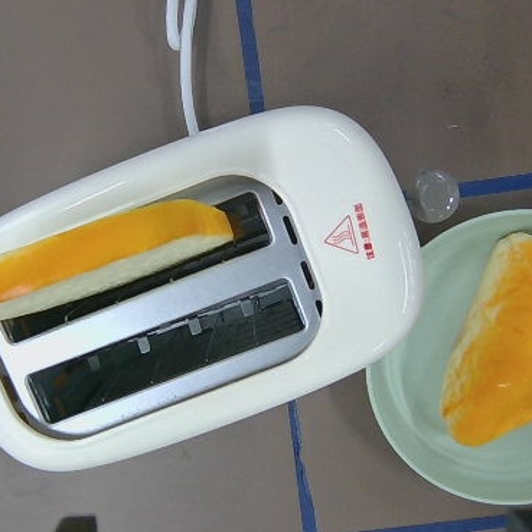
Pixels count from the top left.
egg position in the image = not in the image
